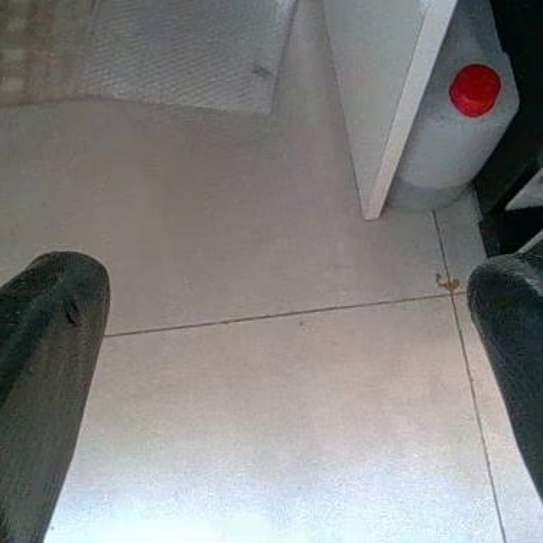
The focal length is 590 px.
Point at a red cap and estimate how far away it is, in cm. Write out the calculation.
Pixel: (474, 90)
Opposite edges: (463, 112), (487, 66)
Size in the image = sqrt((487 - 463)^2 + (112 - 66)^2) = 52 px
Actual size ≈ 4.3 cm
Depth = focal length * actual size / size in the image = 590 * 4.3 / 52 = 48.8 cm
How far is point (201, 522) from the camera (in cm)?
63.0
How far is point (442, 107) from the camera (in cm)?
52.0
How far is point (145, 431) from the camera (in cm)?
66.1
